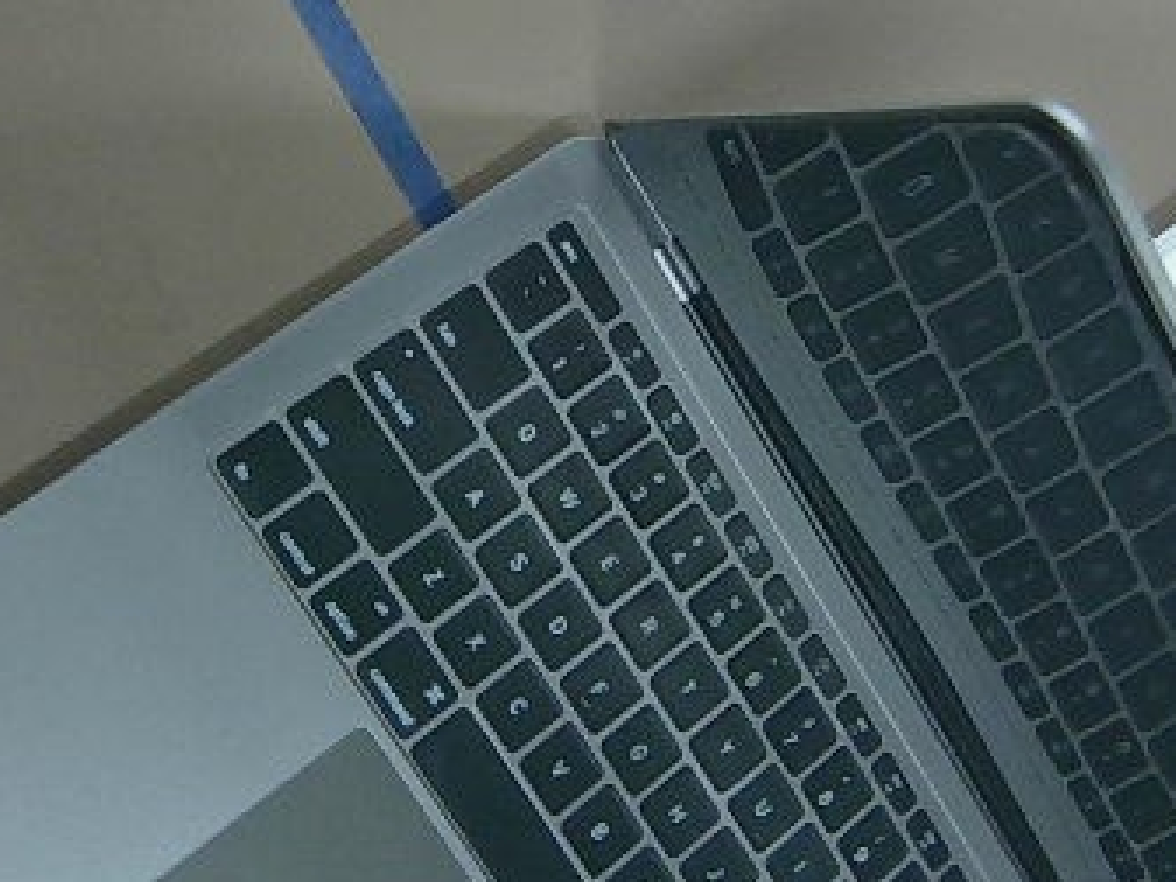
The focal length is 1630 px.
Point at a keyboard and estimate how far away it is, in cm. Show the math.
Location: (498, 509)
Edge pixels: (480, 864), (828, 648)
Span in pixels = √((828 − 480)² + (864 − 648)²) = 410 px
Actual span ≈ 10.3 cm
Depth = focal length × actual span / span in pixels = 1630 × 10.3 / 410 = 40.9 cm
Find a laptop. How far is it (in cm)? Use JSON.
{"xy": [708, 656], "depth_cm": 40.5}
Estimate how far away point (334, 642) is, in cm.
37.2
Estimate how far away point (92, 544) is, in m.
0.354
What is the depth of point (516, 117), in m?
0.393
